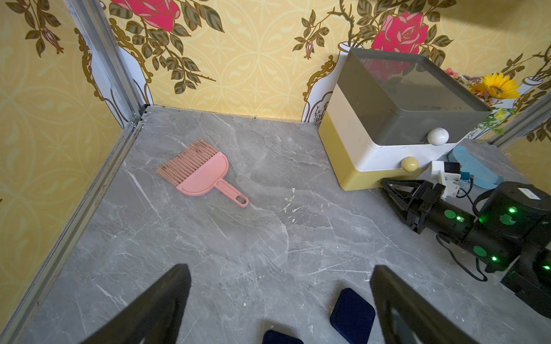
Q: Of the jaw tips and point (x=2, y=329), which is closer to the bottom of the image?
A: point (x=2, y=329)
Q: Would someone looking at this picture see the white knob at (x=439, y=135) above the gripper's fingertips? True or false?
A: true
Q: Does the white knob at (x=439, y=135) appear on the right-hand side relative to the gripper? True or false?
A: true
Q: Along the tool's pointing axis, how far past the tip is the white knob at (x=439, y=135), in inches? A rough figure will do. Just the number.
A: 9
